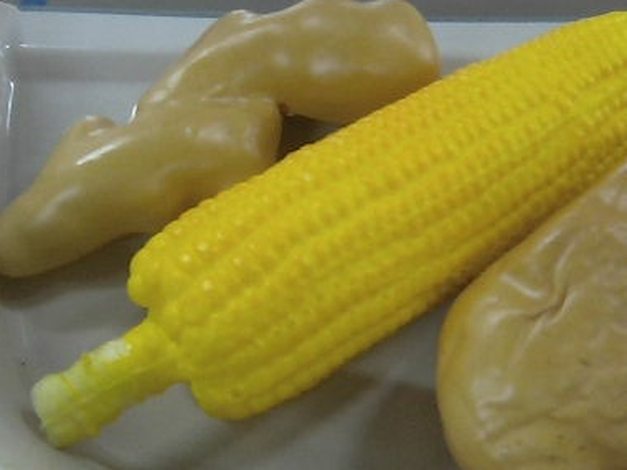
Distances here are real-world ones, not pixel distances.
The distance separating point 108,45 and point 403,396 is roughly 15.0 cm.
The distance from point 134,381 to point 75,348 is 4.8 cm.
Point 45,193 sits 21.1 cm from the camera.
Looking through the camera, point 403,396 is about 20.8 cm away.
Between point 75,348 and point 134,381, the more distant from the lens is point 75,348.
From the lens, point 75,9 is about 30.5 cm away.
